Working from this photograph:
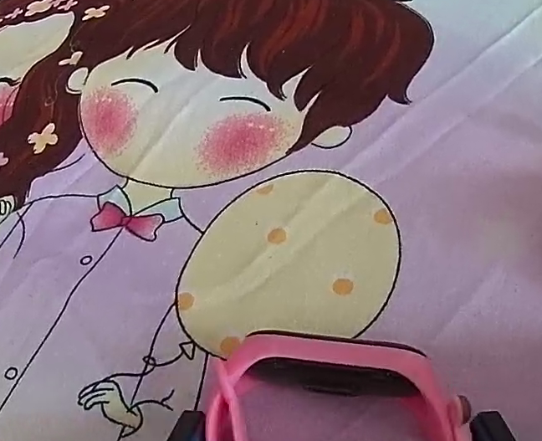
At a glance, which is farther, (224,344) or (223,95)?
(223,95)

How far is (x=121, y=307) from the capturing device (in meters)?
0.144

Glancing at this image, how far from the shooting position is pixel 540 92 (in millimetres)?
174

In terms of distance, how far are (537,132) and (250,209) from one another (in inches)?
4.06

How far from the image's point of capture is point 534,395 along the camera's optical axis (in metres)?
0.115

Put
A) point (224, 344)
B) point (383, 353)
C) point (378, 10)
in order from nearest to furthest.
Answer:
point (383, 353) → point (224, 344) → point (378, 10)

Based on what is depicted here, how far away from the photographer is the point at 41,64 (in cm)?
20.9

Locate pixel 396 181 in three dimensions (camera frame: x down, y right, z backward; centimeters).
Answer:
(-1.3, 3.9, -15.6)

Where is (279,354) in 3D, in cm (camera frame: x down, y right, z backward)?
(3.0, 0.2, -11.3)

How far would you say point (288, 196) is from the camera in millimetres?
158

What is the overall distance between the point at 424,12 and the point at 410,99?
0.204ft

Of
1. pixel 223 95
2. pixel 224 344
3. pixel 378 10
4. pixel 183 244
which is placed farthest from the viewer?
pixel 378 10

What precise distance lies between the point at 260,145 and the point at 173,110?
0.125 ft

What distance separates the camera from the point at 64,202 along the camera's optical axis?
17.0 cm

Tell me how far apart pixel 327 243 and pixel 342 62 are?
0.079 metres

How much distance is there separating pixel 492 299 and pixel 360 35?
0.121 m

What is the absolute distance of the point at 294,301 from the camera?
0.457ft

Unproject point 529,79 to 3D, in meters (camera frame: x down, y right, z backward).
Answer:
(-0.058, 0.099, -0.179)

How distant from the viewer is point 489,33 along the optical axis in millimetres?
197

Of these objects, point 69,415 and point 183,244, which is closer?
point 69,415

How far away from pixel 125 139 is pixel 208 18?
0.071 m

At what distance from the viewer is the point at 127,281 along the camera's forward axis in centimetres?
14.9

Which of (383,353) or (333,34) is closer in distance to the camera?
(383,353)
